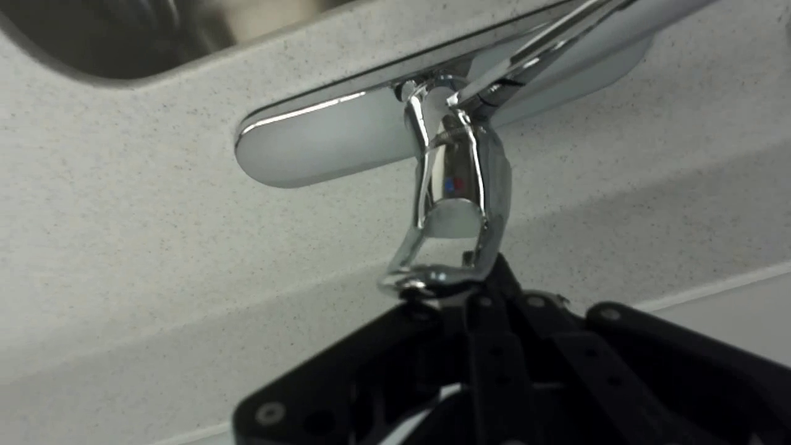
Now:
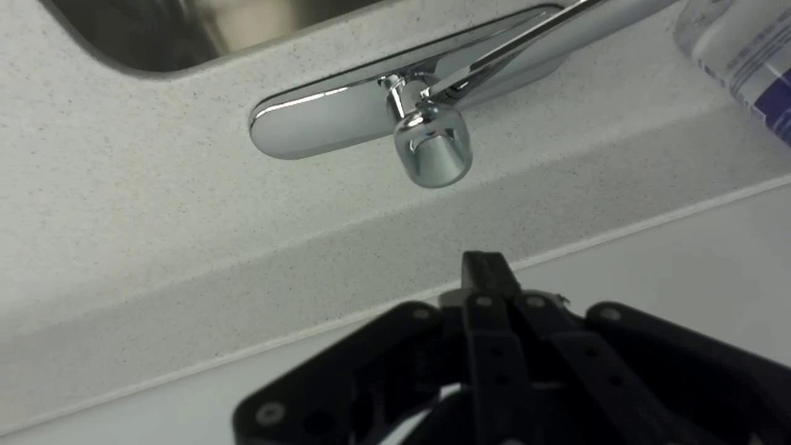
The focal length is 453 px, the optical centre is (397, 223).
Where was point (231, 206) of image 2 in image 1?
[222, 244]
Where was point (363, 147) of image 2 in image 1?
[378, 173]
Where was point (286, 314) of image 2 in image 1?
hidden
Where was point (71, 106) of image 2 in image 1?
[16, 121]
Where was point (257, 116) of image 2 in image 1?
[243, 133]
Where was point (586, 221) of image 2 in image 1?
[668, 270]
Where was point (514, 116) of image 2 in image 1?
[570, 135]
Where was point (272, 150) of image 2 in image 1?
[265, 176]
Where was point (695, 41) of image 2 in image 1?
out of view
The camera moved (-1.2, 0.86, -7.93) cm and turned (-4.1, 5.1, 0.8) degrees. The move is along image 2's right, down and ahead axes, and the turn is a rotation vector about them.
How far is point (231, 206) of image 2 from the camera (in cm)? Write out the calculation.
Same point in image 1: (222, 244)
Lens distortion: small
With the camera's turn undone = (222, 244) rotated by (4.1, -5.1, -0.8) degrees = (174, 215)
Disparity in x = 174 - 231 = -57 px
Pixels from centre = 174 - 397 = -223 px
Depth = (focal length × move right - pixels from centre × move ahead) / disparity = (453 × (-1.2) - (-223) × (-7.93)) / (-57) = (-543.6 - 1768.39) / (-57) = -2311.99 / (-57) = 40.6 cm
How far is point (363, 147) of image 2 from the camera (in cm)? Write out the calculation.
Same point in image 1: (378, 173)
Lens distortion: small
With the camera's turn undone = (378, 173) rotated by (4.1, -5.1, -0.8) degrees = (336, 140)
Disparity in x = 336 - 363 = -27 px
Pixels from centre = 336 - 397 = -61 px
Depth = (focal length × move right - pixels from centre × move ahead) / disparity = (453 × (-1.2) - (-61) × (-7.93)) / (-27) = (-543.6 - 483.73) / (-27) = -1027.33 / (-27) = 38.0 cm
